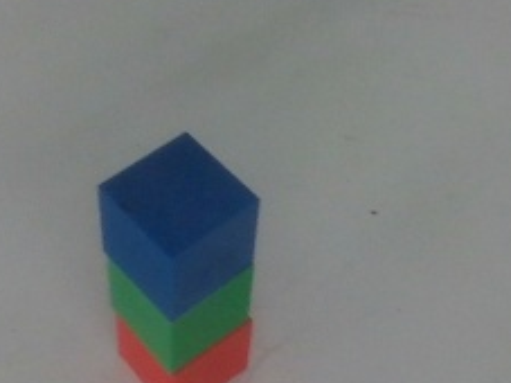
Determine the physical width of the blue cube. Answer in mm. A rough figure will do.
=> 66 millimetres
